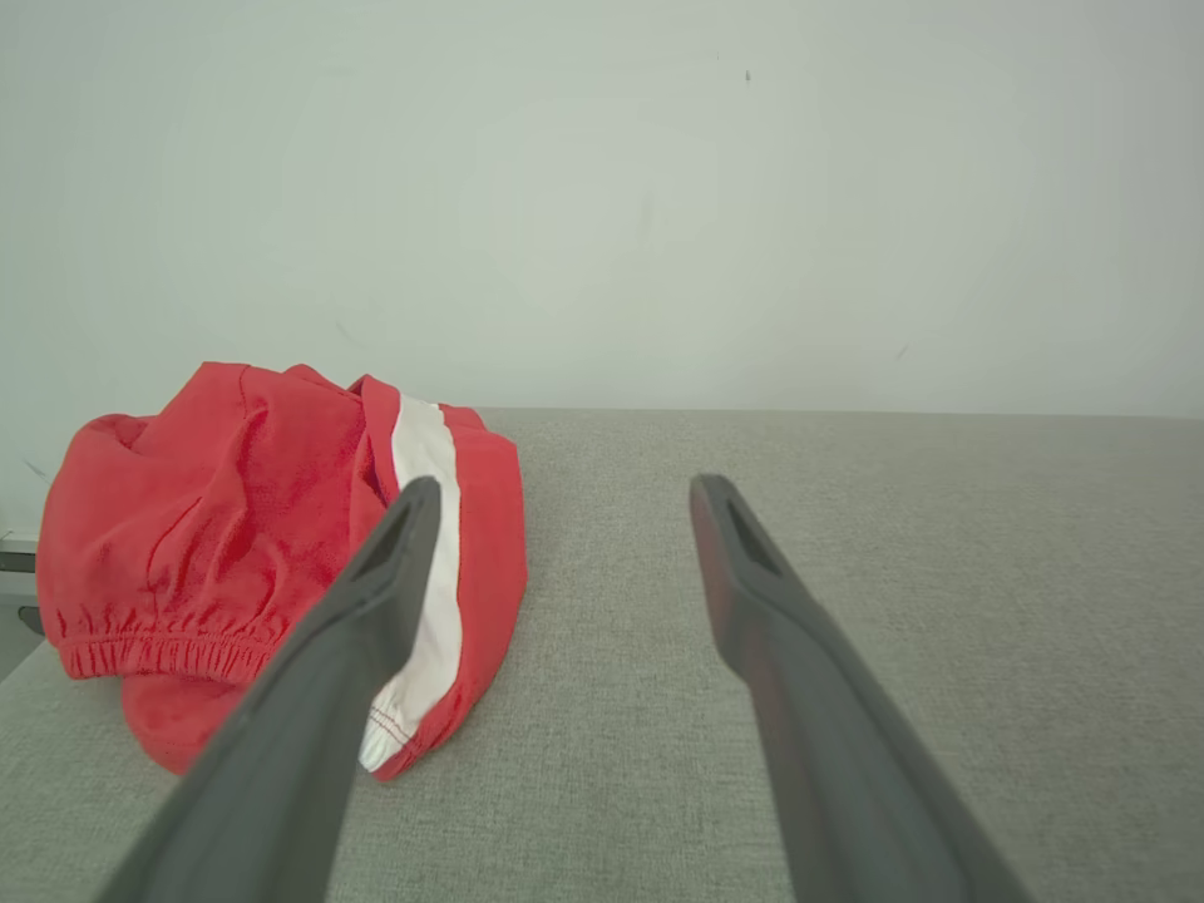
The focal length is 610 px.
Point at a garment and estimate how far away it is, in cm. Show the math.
Location: (220, 497)
Endpoints: (38, 561), (526, 579)
Size in the image = sqrt((526 - 38)^2 + (579 - 561)^2) = 488 px
Real size: about 20.5 cm
Distance from the camera = focal length * real size / size in the image = 610 * 20.5 / 488 = 25.6 cm
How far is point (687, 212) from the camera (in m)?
0.563
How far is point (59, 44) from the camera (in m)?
0.534
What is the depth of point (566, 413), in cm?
48.1
